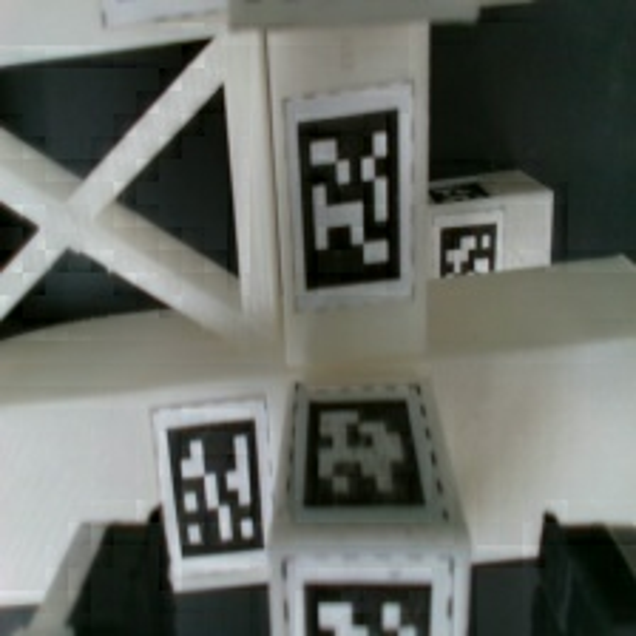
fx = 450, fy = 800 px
farther from viewpoint the block located at (370, 526) vs the long tagged bar located at (347, 185): the long tagged bar
the surface at (239, 222) distance from the block located at (370, 526): 5.1 cm
estimated 3D distance, the surface at (268, 217) to the surface at (237, 319): 1.7 cm
depth of the surface at (237, 319): 10.9 cm
